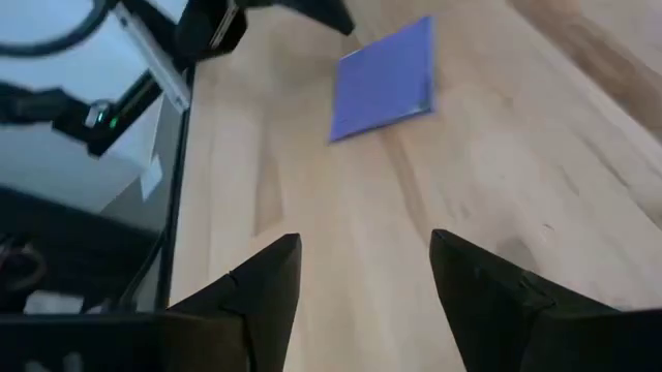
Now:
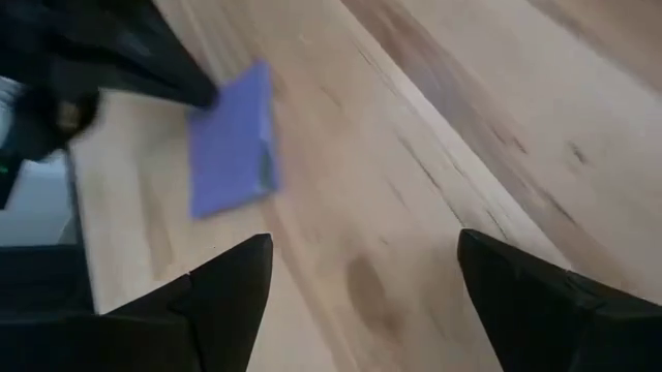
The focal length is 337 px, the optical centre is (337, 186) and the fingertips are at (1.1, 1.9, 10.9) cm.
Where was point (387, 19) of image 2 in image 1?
[579, 38]
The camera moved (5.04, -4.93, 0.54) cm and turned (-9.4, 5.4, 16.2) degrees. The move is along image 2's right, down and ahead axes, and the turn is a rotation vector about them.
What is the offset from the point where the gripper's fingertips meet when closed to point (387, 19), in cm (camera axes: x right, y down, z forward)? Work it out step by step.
Match in image 1: (579, 38)
Lens distortion: small
Without the rotation = (579, 38) rotated by (9.4, -5.4, -16.2) degrees = (497, -85)
Disparity in x = 497 - 387 = 110 px
Pixels from centre = 497 - 337 = 160 px
Depth = (focal length * move right - pixels from centre * move ahead) / disparity = (337 * 5.04 - 160 * 0.54) / 110 = (1698.48 - 86.4) / 110 = 1612.08 / 110 = 14.7 cm
Right of the camera = (x - centre x) * depth / focal length = (387 - 337) * 14.7 / 337 = 2.2 cm
Down from the camera = (y - centre y) * depth / focal length = (19 - 186) * 14.7 / 337 = -7.3 cm
Offset = (right, down, depth) - fingertips = (2.2, -7.3, 14.7) - (1.1, 1.9, 10.9) = (1.1, -9.2, 3.8) cm
Would closing now pinch that exact spot? no
